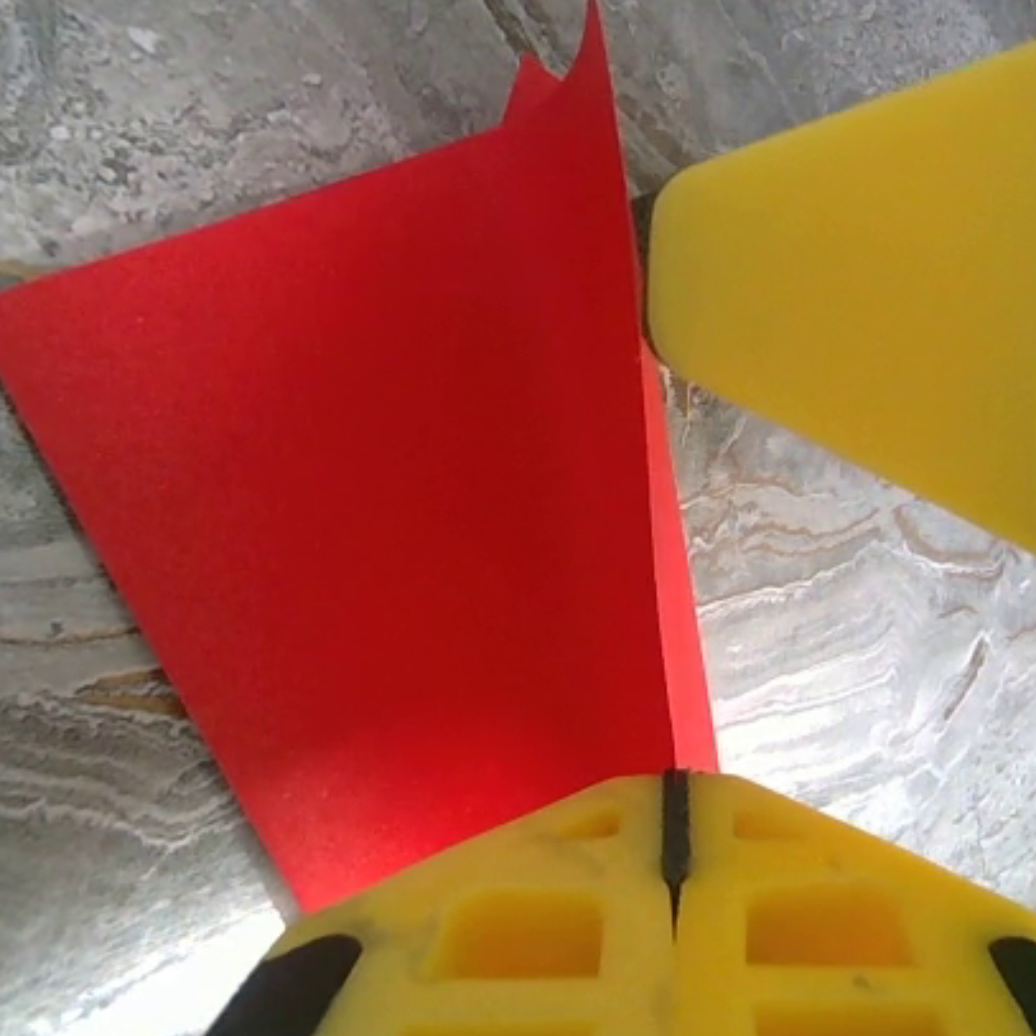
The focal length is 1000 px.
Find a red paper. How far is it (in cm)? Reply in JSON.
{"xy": [344, 421], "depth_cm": 10.9}
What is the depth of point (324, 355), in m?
0.108
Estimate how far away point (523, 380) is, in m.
0.124
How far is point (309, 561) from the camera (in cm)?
10.7
